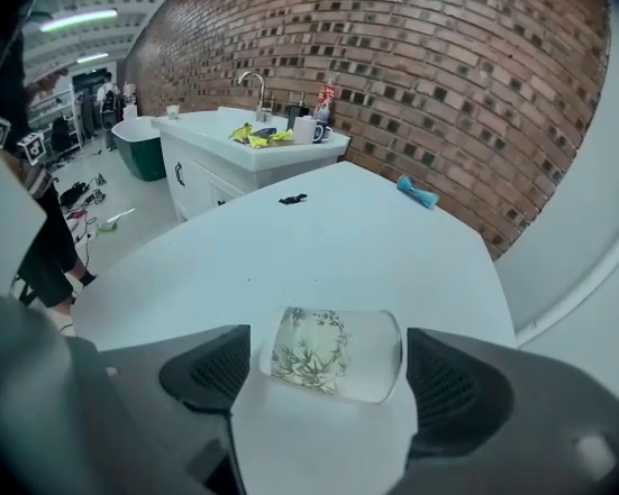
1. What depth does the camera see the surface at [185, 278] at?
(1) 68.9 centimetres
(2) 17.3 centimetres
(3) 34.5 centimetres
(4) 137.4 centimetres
(2)
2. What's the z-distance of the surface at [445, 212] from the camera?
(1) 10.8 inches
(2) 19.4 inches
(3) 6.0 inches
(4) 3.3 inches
(2)
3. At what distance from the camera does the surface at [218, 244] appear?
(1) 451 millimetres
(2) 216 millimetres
(2)
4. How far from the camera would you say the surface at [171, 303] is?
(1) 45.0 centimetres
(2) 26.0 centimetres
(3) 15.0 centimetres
(3)
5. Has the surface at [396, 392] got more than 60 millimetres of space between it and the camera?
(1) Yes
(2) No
(1)
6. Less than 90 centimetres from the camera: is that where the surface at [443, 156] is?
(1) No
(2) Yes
(2)
